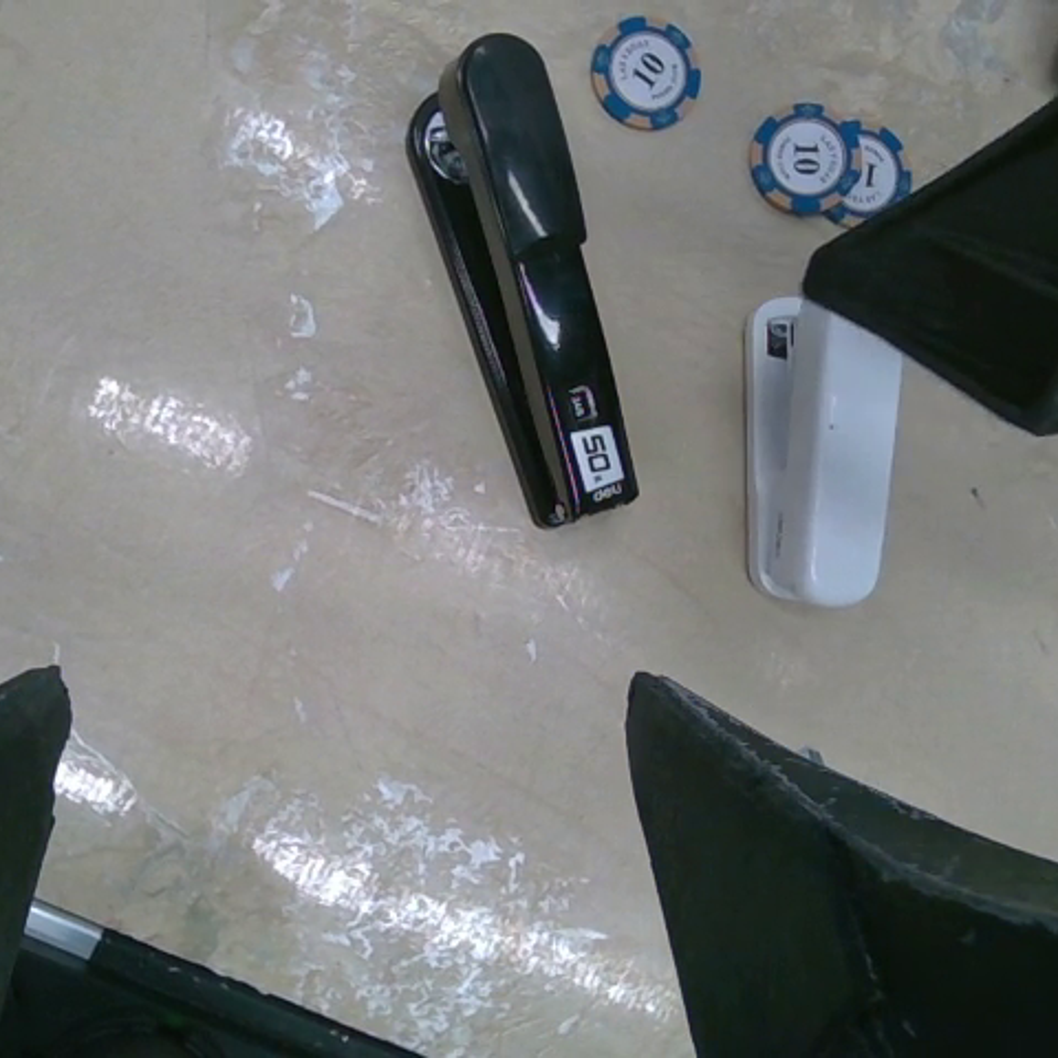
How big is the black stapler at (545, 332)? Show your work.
Physical size ≈ 13.9 cm
Endpoints: (460, 59), (602, 511)
Size in pixels = √((602 − 460)² + (511 − 59)²) = 474 px
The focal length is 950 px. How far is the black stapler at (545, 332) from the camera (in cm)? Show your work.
Depth = focal length × physical size ÷ size in pixels = 950 × 13.9 ÷ 474 = 27.9 cm
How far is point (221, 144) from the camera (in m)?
0.32
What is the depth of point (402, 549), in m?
0.33
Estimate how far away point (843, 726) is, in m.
0.34
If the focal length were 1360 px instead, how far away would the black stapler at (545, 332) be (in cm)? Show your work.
Depth = focal length × physical size ÷ size in pixels = 1360 × 13.9 ÷ 474 = 39.9 cm
